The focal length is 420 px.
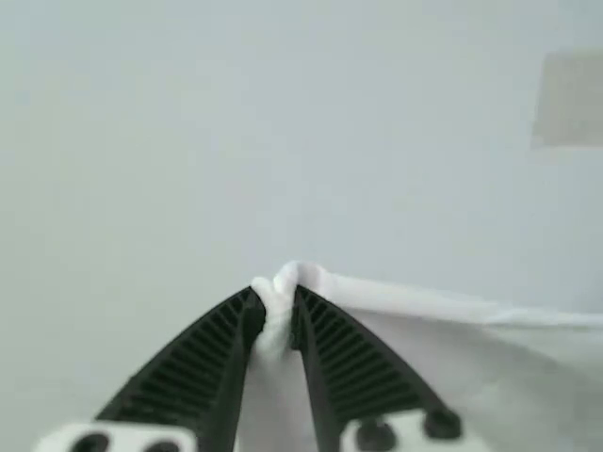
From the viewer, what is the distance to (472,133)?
28.2 centimetres

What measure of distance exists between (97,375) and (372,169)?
0.807 ft

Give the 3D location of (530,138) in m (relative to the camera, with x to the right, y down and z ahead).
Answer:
(0.150, -0.057, 0.277)

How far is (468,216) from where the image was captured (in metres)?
0.28

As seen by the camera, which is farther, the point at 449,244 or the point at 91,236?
the point at 91,236

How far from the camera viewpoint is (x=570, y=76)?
278 mm

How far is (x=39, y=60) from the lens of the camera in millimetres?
342

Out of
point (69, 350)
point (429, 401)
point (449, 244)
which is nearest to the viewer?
point (429, 401)

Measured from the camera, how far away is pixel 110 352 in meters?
0.31

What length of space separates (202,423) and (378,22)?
0.971 feet

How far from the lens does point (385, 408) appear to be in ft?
0.27

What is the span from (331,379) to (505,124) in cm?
24.7

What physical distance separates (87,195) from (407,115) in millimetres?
243

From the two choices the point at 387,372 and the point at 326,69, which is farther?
the point at 326,69

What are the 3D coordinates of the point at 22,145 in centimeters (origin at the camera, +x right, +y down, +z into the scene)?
(-22.0, -6.5, 33.8)

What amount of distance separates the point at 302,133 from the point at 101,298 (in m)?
0.19

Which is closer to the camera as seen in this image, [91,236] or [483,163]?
[483,163]

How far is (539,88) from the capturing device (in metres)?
0.28

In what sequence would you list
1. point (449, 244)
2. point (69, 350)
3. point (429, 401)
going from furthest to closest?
point (69, 350) → point (449, 244) → point (429, 401)

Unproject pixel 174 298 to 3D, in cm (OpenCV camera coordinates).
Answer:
(-8.9, 5.0, 30.3)

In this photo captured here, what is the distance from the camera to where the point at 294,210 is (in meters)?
0.29

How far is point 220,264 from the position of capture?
0.982 feet

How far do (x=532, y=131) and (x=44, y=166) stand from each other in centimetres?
35.5
